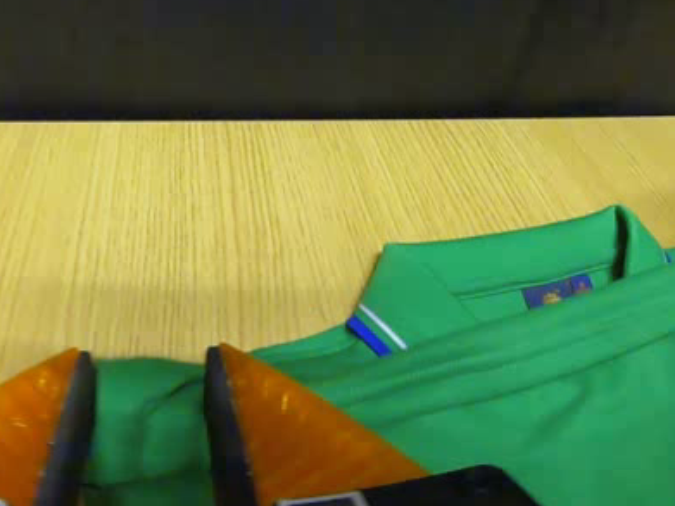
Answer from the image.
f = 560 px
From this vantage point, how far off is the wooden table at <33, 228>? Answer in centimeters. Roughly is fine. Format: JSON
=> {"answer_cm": 20}
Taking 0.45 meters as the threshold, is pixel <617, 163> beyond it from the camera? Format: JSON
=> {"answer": false}
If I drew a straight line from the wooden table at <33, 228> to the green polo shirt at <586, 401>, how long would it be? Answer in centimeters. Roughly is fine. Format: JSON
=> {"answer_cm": 23}
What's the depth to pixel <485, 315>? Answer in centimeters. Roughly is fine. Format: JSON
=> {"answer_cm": 21}
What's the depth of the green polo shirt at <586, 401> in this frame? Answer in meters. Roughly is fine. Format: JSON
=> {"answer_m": 0.19}
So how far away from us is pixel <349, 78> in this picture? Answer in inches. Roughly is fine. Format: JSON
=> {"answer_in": 11}
